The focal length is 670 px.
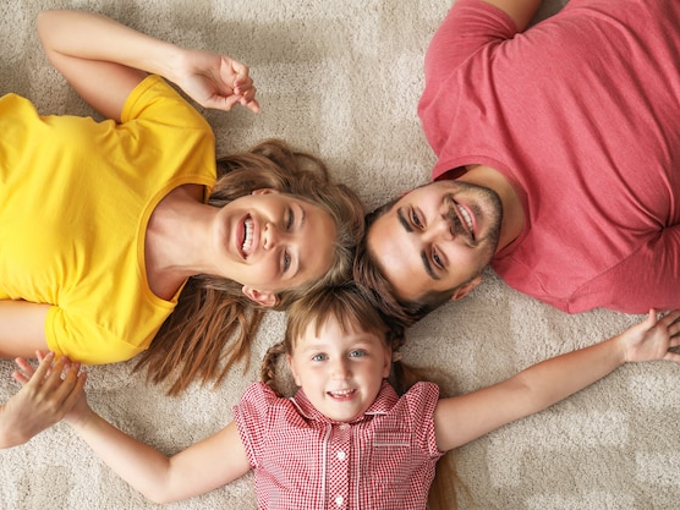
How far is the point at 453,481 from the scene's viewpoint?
143cm

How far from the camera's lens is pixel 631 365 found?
4.78 feet

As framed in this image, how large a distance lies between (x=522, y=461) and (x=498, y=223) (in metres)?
0.55

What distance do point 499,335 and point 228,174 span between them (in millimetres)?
692

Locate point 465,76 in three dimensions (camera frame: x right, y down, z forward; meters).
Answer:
(0.26, -0.37, 1.39)

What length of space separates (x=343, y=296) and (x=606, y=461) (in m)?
0.68

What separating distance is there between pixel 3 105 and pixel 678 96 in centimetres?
132

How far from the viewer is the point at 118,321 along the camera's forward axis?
131 centimetres

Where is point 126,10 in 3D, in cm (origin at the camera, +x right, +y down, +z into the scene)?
(-50, -58, 159)

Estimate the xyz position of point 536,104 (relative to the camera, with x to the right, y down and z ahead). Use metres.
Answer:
(0.39, -0.30, 1.33)

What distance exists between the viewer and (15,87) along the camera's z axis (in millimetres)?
1569

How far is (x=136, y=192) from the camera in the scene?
1330 millimetres

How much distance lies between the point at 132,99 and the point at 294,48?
396 millimetres

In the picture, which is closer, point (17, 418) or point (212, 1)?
point (17, 418)

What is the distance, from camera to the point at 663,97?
129 cm

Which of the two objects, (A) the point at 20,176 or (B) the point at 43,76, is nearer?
(A) the point at 20,176

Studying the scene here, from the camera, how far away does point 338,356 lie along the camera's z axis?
1268 millimetres

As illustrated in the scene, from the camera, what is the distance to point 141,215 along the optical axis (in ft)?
4.35

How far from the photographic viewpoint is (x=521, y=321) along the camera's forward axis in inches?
58.8

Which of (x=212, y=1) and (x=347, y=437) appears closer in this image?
(x=347, y=437)

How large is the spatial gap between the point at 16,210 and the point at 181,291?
37 centimetres
